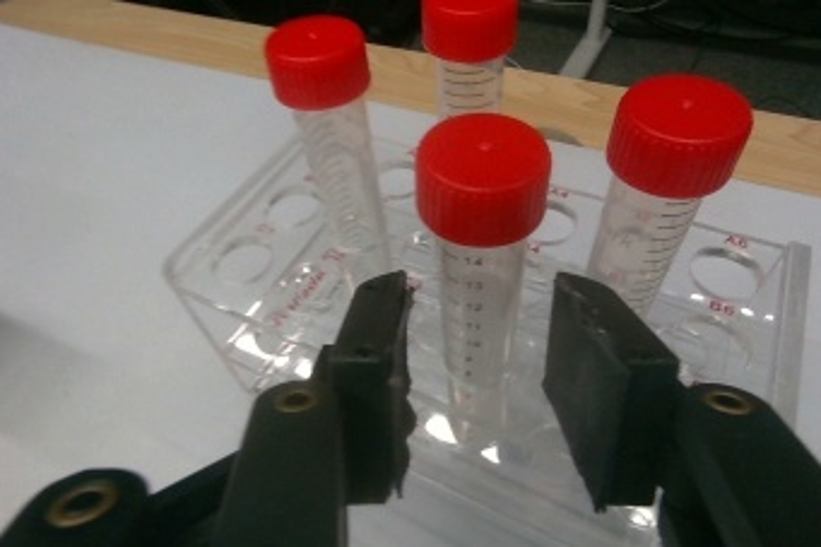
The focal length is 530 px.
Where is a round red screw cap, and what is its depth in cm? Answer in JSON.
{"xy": [316, 59], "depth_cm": 10.1}
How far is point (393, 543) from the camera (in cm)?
16.4
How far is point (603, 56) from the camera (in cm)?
148.3
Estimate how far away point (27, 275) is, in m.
0.25
